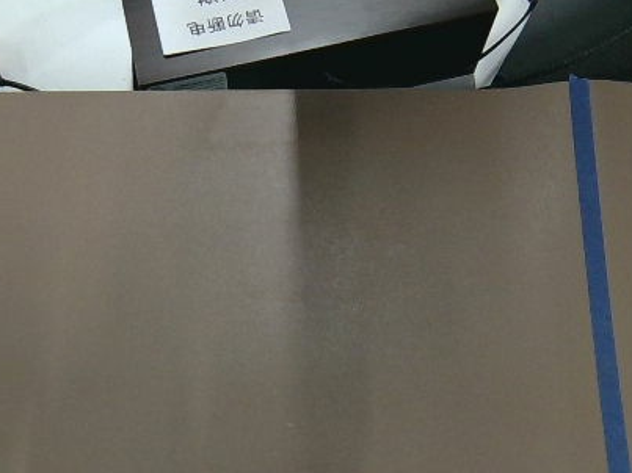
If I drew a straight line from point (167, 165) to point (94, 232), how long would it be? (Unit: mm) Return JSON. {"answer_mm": 51}
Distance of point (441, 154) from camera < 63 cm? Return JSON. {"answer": true}
